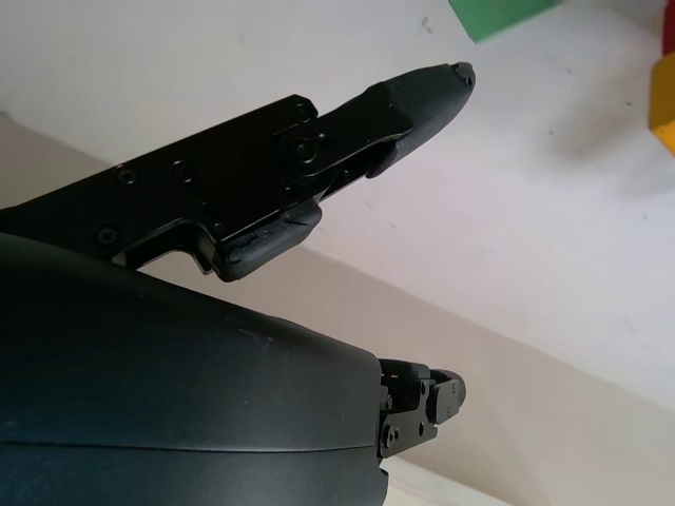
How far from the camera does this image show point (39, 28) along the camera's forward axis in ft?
1.531

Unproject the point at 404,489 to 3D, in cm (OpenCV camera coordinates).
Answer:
(10.7, 43.5, 76.0)

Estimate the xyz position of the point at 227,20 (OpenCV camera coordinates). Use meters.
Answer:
(-0.102, -0.200, 0.352)

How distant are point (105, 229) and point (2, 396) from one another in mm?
34

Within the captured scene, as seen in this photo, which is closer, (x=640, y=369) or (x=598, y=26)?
(x=598, y=26)

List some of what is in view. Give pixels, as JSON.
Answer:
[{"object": "yellow block", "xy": [662, 100]}]

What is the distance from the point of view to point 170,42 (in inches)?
15.88

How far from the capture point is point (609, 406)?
80.1cm

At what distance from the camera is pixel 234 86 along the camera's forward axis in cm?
42.6

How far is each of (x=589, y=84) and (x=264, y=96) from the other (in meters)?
0.290

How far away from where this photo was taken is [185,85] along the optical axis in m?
0.457

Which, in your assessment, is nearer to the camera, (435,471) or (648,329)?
(648,329)

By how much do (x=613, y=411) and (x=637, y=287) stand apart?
480mm

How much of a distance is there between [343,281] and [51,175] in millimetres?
560

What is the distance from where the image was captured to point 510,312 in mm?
648

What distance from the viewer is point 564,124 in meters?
0.315

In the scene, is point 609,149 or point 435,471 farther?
point 435,471

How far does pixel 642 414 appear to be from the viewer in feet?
2.650
